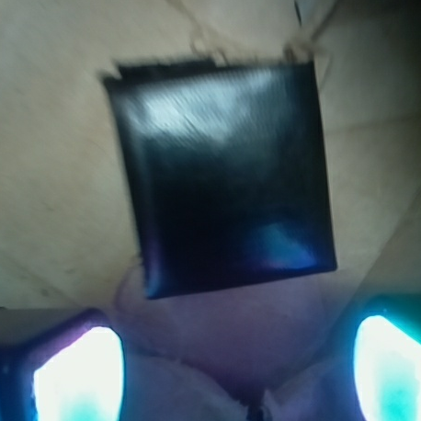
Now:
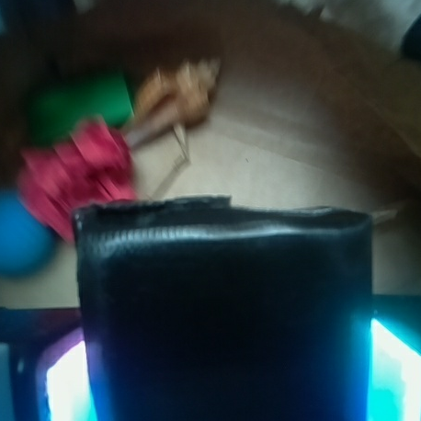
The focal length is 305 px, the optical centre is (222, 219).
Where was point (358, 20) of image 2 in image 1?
out of view
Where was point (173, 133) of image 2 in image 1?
out of view
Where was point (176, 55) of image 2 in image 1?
out of view
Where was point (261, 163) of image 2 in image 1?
out of view
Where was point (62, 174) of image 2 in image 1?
out of view
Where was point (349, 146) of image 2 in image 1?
out of view
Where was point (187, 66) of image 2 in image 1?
out of view
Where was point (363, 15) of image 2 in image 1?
out of view
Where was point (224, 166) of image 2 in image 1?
out of view
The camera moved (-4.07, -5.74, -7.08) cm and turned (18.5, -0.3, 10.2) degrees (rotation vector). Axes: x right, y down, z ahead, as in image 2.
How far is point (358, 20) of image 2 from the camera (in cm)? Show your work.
Match in image 1: out of view, so can't triangulate
Depth ≈ 9.5 cm
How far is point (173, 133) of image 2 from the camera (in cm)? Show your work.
Match in image 1: out of view, so can't triangulate
Depth ≈ 17.9 cm
